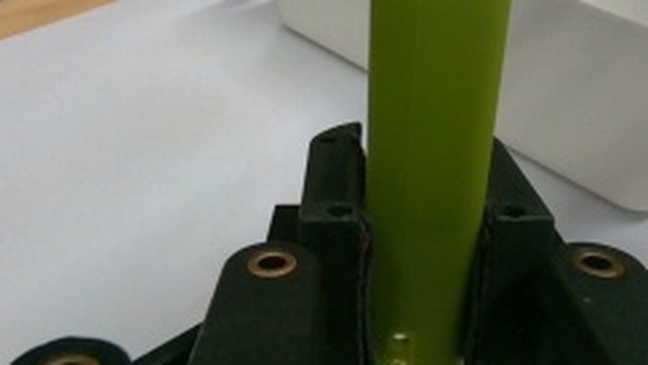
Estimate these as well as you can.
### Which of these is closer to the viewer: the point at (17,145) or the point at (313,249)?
The point at (313,249)

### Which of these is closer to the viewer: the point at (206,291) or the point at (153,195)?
The point at (206,291)

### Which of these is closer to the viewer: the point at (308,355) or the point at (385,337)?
The point at (308,355)

